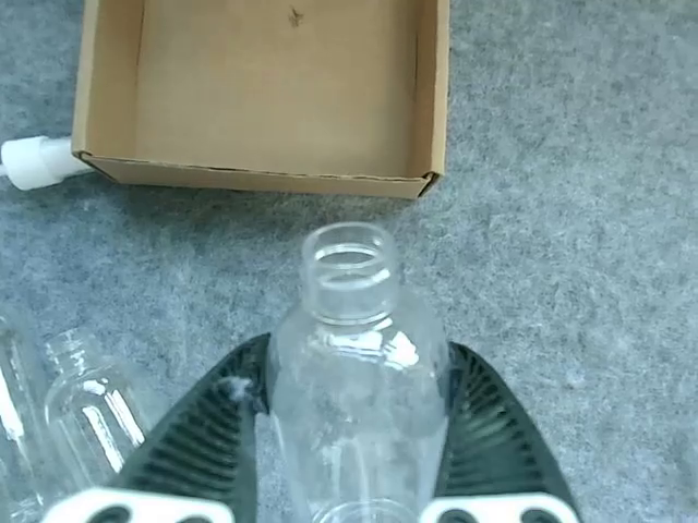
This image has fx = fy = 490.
So is the spot at (36,136) further from the camera than 560 millimetres, would you say?
Answer:
No
The spot at (274,394) closer than the spot at (537,95)?
Answer:
Yes
How far do you reckon the spot at (36,136) is from the spot at (537,95)?
Answer:
Best guess: 252 millimetres.
Checking: how far is the spot at (610,251) from my camera right now?
Answer:
It's roughly 248 millimetres from the lens.
Length of the straight line joining the spot at (130,132) and the spot at (610,251)?
Answer:
The distance is about 243 millimetres.
